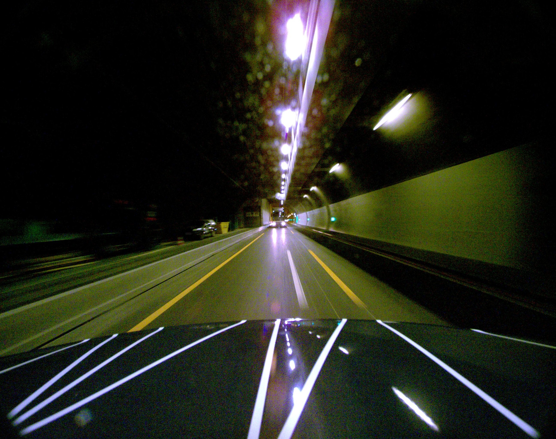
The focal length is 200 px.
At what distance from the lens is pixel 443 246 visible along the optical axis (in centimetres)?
699

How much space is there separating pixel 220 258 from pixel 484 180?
961cm

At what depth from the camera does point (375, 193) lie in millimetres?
11805

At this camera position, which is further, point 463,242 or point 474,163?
point 463,242

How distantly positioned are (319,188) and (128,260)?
722 inches

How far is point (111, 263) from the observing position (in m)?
8.48

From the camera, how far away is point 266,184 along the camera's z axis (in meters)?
35.6

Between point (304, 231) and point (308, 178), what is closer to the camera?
point (308, 178)

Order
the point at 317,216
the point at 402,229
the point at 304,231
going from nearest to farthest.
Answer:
the point at 402,229
the point at 304,231
the point at 317,216

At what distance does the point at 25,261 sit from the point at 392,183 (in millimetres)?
15779

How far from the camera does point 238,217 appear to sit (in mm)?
36504

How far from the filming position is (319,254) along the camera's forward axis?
8.95 meters

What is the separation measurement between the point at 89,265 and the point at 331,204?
19.8m

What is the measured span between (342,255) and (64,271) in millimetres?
10492

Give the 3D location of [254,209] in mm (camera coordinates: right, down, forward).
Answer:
(-5643, -2719, 45152)

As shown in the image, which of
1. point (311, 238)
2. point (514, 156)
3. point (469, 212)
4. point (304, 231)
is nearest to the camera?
point (514, 156)

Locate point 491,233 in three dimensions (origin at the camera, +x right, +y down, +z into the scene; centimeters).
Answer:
(598, 35, 549)

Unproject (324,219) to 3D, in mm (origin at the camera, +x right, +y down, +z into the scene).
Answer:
(6227, -347, 26836)

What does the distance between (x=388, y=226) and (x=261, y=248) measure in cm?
722

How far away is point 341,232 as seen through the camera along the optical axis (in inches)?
730

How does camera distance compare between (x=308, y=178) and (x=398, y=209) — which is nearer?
(x=398, y=209)

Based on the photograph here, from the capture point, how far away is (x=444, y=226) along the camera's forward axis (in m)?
7.07

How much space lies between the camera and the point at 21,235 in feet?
20.6
